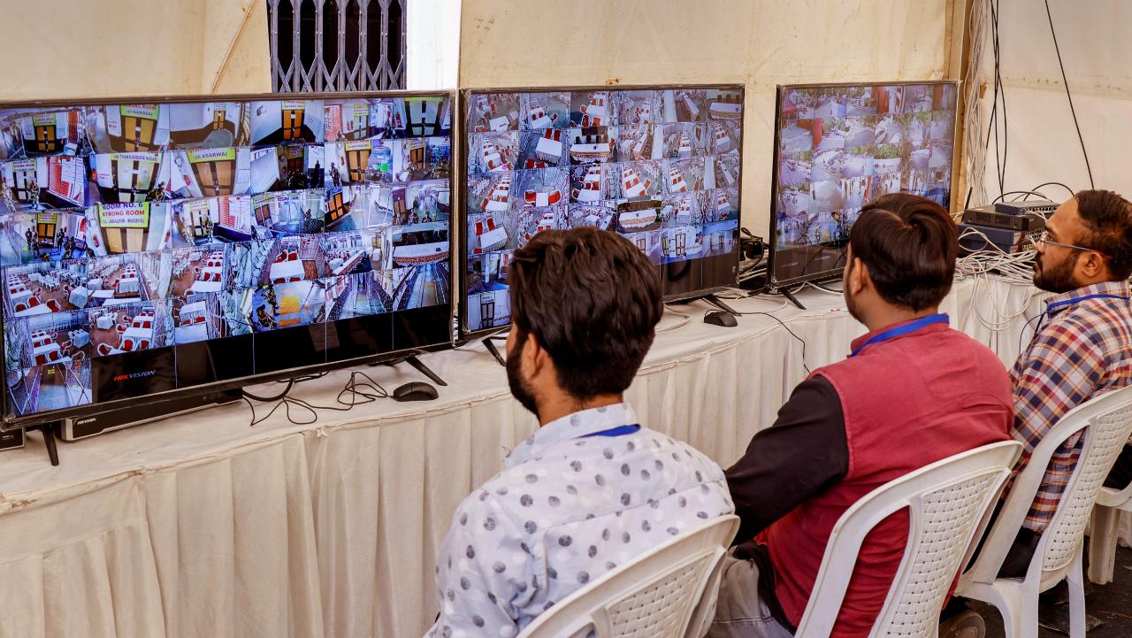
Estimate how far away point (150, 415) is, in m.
2.025
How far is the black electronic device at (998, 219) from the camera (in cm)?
377.9
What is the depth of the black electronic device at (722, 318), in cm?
296.5
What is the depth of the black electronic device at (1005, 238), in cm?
373.8
